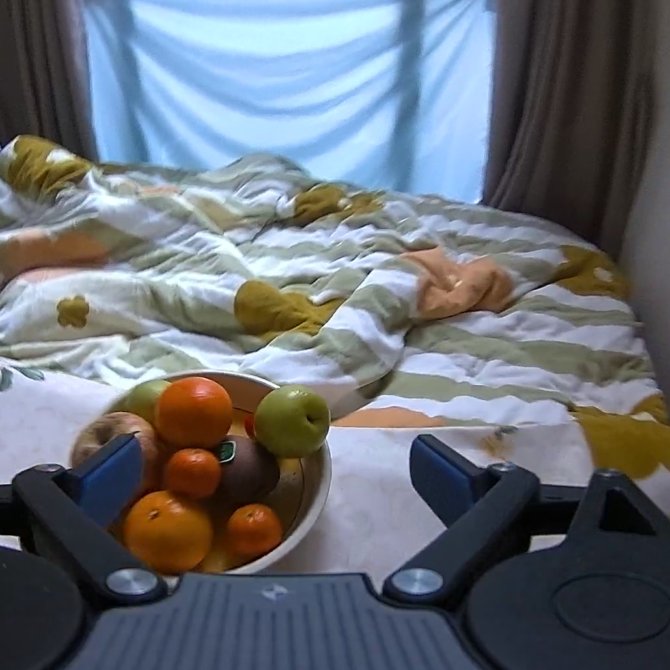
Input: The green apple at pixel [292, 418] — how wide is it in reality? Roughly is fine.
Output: Just about 5 cm.
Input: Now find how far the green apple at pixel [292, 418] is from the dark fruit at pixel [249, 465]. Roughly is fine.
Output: Around 4 cm, point to point.
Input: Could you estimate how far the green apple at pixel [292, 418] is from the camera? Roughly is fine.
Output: Estimated at 33 cm.
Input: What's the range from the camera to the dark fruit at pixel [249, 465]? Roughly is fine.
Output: About 32 cm from the camera.
